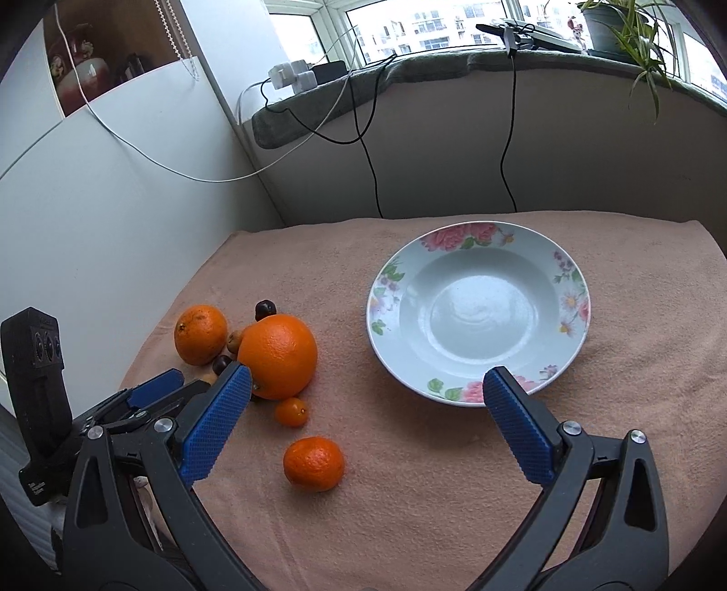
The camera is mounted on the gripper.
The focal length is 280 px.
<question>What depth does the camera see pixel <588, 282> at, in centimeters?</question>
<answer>About 19.9 cm.</answer>
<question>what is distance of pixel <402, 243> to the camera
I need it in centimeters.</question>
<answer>About 32.1 cm.</answer>
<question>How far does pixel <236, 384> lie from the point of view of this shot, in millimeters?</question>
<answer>About 93 mm.</answer>
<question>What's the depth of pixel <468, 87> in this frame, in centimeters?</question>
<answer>About 30.9 cm.</answer>
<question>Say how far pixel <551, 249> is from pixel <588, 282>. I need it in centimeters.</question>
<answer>About 5.3 cm.</answer>
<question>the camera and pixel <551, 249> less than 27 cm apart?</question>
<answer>Yes.</answer>
